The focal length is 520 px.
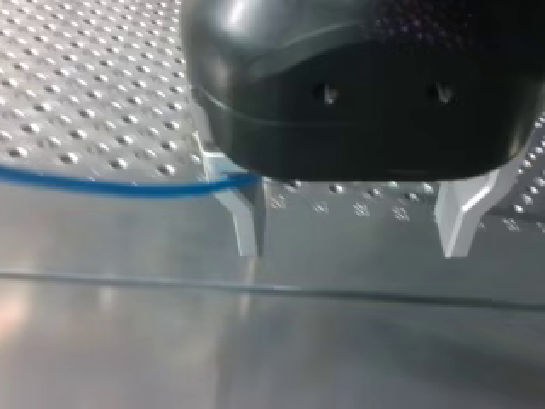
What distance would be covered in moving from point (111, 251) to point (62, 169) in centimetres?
5.4

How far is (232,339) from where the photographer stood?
16.9 centimetres

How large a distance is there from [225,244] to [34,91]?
0.14 m

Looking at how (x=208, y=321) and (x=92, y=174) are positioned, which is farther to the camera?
(x=92, y=174)

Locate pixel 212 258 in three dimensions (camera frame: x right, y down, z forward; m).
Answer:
(-0.023, 0.020, 0.197)

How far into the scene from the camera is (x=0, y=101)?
259 mm

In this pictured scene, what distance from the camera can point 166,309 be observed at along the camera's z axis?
174mm

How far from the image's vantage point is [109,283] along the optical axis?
0.587 feet

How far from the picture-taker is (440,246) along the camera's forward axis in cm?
22.9

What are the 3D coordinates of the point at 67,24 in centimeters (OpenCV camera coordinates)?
(-12.9, -11.3, 34.4)

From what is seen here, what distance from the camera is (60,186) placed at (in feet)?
0.70

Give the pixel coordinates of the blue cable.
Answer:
(75, 181)

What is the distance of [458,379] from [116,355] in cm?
11.1

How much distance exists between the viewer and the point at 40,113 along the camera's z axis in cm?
25.5

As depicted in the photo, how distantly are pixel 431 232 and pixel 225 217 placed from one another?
3.76 inches

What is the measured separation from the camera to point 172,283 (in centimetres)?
18.4

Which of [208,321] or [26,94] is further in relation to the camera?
[26,94]

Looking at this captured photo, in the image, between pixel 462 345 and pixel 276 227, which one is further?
pixel 276 227
